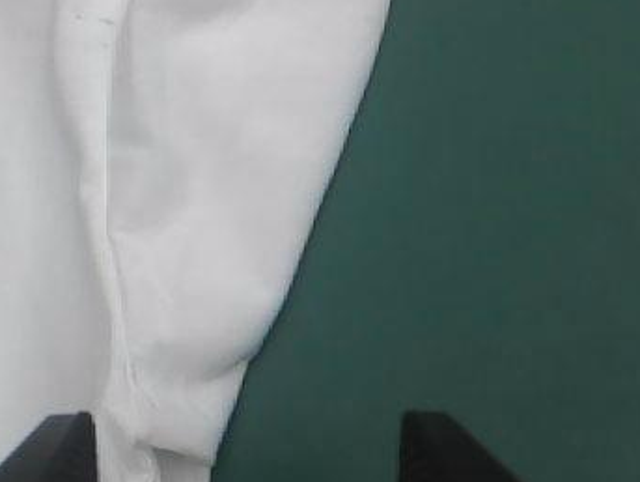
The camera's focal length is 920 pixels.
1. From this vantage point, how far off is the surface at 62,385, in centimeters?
25.3 centimeters.
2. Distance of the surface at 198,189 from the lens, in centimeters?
26.1 centimeters.
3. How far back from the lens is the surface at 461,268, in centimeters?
27.4 centimeters.
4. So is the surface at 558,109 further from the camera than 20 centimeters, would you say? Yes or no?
Yes.
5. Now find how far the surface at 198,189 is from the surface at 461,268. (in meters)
0.080 meters.
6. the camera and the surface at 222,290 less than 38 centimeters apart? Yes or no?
Yes.
